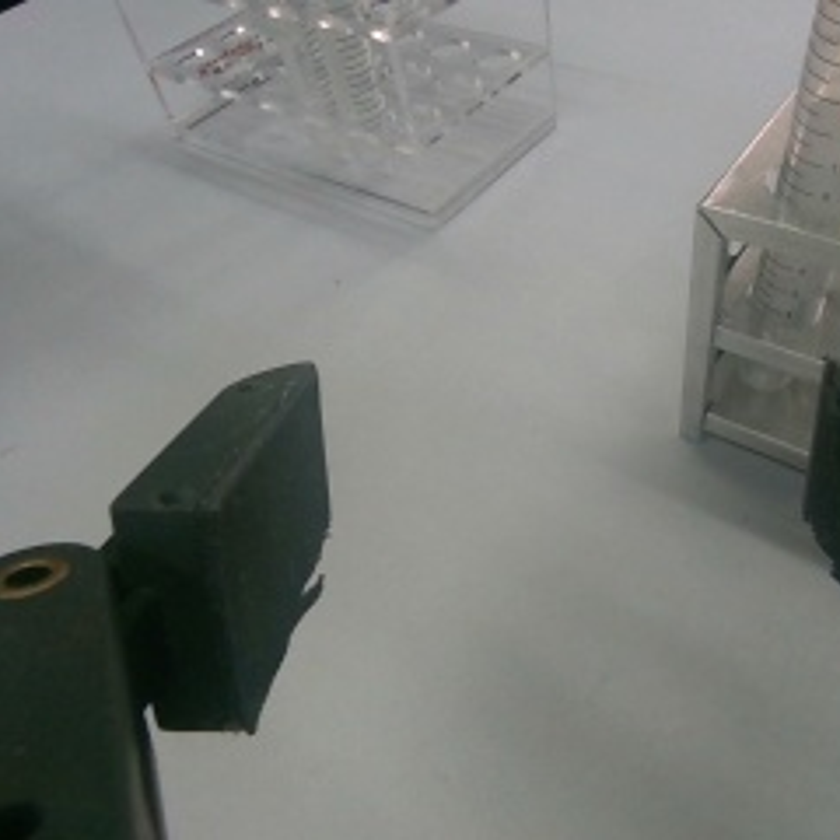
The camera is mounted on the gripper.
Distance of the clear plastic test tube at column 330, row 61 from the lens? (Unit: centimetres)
25.4cm
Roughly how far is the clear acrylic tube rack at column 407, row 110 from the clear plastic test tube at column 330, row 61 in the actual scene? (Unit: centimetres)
3.8cm
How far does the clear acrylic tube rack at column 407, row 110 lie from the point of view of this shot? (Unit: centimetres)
24.0cm
